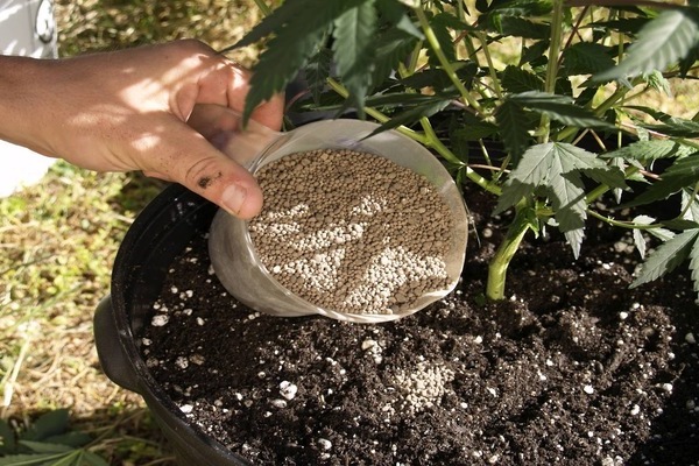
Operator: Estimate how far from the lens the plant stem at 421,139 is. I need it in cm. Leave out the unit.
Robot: 75.9
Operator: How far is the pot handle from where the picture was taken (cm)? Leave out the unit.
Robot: 75.5
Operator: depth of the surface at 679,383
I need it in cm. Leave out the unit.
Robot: 78.8
